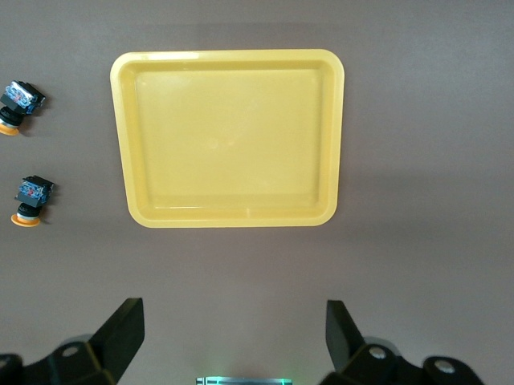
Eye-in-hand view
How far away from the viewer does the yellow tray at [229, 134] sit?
approximately 48.9 centimeters
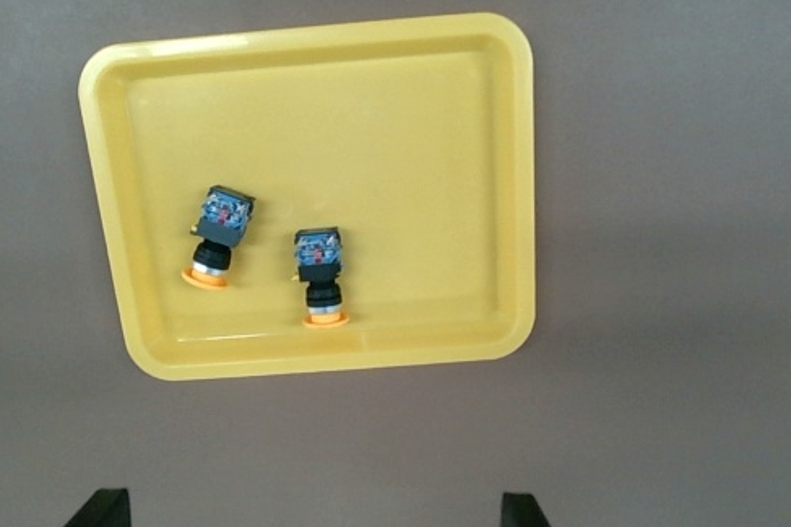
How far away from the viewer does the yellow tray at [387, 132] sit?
approximately 49.3 centimeters
